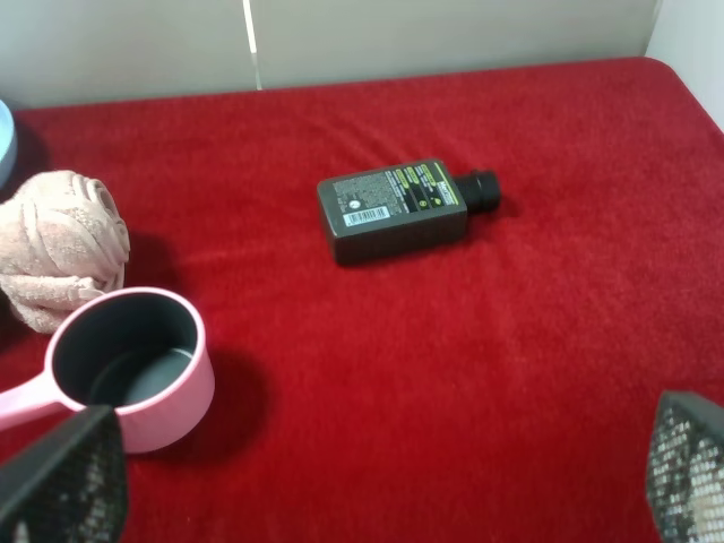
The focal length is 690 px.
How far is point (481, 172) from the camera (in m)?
0.54
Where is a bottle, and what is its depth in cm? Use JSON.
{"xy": [403, 208], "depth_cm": 49.8}
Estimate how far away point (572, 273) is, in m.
0.51
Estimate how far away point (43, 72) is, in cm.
63.2
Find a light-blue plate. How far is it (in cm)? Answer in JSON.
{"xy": [8, 140], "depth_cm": 56.8}
